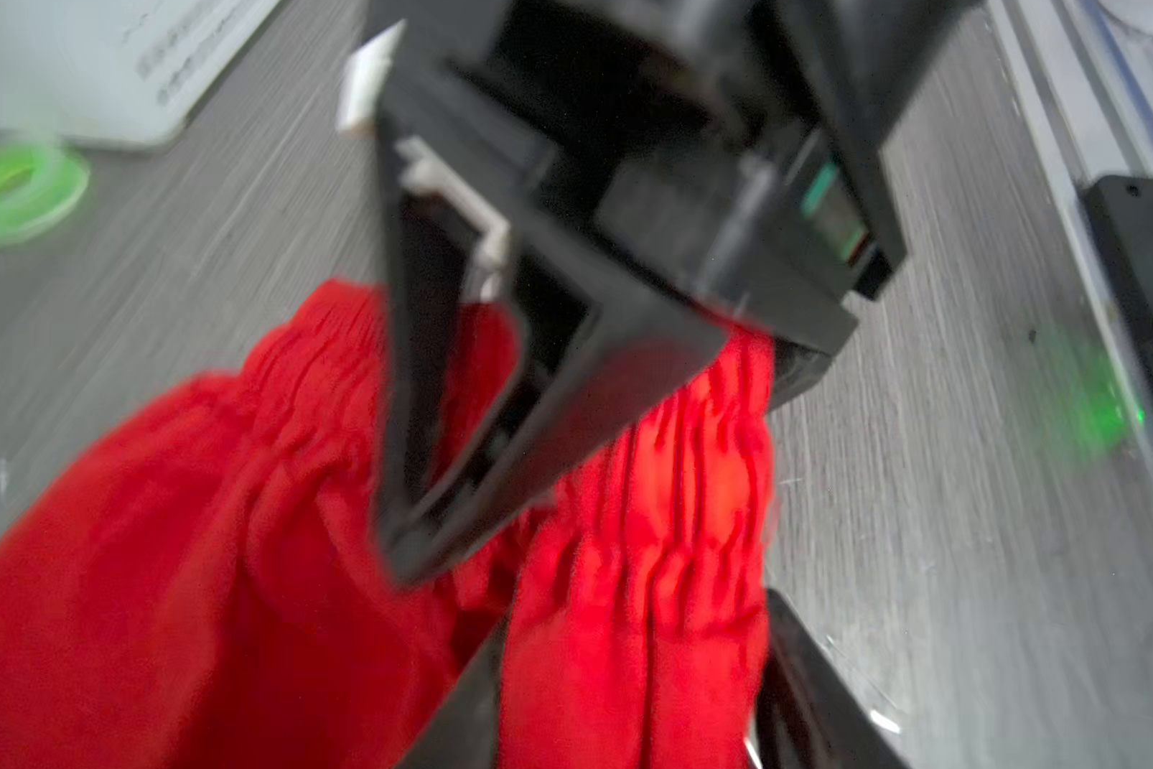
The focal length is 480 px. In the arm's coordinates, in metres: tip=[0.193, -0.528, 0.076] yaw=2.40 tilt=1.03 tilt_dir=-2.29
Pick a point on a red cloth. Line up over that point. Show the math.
Red cloth: pixel (184, 640)
Where the gripper would land: (635, 627)
Offset right in the image ≈ -0.105 m
Offset up in the image ≈ 0.000 m
Image right, in the arm's axes = (cos(yaw), sin(yaw)) = (cos(2.40), sin(2.40)) = (-0.737, 0.675)
Image up, in the arm's axes = (-sin(yaw), cos(yaw)) = (-0.675, -0.737)
Move = offset right × image right + offset up × image up = -0.105 × (-0.737, 0.675) + 0.000 × (-0.675, -0.737) = (0.077, -0.071) m
New position = tip + move = (0.193, -0.528) + (0.077, -0.071) = (0.270, -0.599) m
Length of the move = √(0.077² + (-0.071)²) = 0.105 m
Lined up to begin with (within 0.02 m)? 0.105 ≥ 0.02, so no
